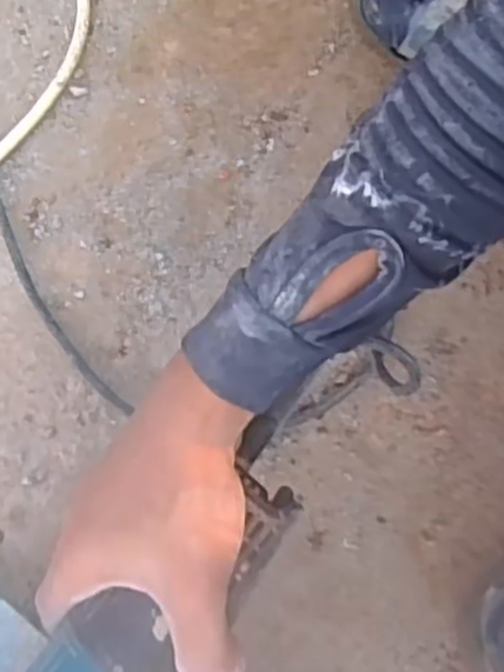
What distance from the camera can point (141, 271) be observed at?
501 mm

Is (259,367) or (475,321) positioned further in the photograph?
(475,321)

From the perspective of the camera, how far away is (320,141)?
519mm

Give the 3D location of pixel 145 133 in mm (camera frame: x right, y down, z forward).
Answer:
(-70, -134, 507)

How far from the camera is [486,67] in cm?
28.6

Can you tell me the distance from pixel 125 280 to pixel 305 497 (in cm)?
16.7

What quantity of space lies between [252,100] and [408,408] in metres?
0.217

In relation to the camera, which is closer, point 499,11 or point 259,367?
point 499,11

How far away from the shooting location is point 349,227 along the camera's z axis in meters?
0.310

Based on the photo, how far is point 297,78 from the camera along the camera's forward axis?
20.72 inches

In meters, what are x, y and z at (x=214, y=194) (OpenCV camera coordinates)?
(-0.024, -0.093, 0.511)

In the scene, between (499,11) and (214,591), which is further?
(214,591)

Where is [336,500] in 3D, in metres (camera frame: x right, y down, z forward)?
(0.047, 0.092, 0.505)

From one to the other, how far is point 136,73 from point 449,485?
1.051ft

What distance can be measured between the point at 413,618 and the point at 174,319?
216 millimetres

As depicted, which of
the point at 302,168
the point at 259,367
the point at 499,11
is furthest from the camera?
the point at 302,168

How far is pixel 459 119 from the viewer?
293 mm

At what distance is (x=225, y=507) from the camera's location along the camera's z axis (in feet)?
1.098

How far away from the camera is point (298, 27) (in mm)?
529

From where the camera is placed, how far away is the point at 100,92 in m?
0.504

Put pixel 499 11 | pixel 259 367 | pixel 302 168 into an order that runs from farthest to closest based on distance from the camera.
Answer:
pixel 302 168 > pixel 259 367 > pixel 499 11

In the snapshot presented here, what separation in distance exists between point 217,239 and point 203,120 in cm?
8.1

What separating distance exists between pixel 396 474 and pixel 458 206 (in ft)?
0.782
